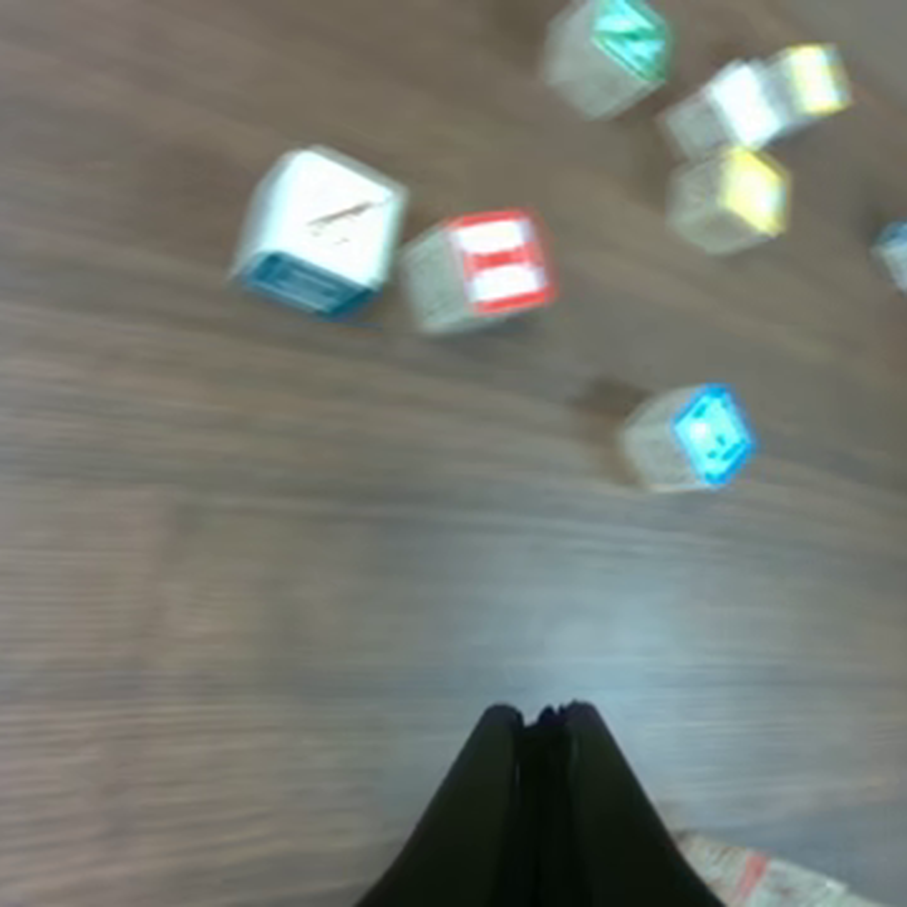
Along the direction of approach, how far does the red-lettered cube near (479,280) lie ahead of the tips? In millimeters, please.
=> ~173 millimeters
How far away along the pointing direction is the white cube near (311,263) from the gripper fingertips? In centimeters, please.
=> ~14.3 centimeters
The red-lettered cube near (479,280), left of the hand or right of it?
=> left
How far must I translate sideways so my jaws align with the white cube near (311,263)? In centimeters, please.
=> 6.1 centimeters to the left
